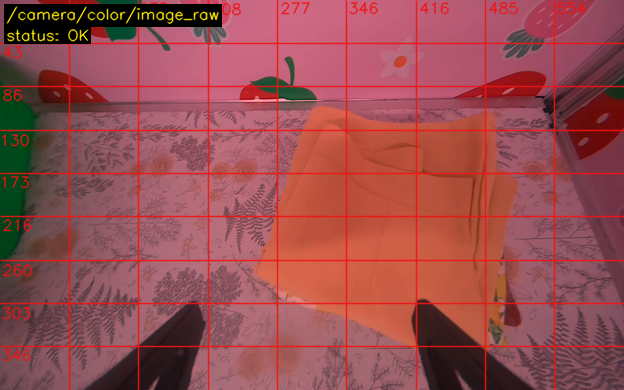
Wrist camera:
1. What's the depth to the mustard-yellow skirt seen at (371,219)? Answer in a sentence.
The mustard-yellow skirt seen at (371,219) sits about 24.5 centimeters away.
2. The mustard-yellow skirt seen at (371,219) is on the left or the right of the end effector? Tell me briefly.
Right for the mustard-yellow skirt seen at (371,219).
